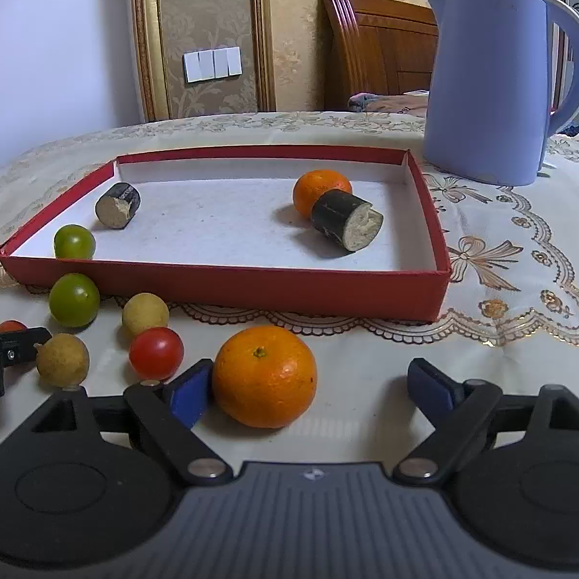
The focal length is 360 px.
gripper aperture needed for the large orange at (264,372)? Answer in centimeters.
3.6 cm
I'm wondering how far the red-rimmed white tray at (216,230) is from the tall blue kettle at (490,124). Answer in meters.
0.289 m
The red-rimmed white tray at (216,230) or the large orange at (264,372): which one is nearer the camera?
the large orange
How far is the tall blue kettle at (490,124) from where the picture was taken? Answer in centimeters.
31.6 cm
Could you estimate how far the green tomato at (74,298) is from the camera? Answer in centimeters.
17.3 cm
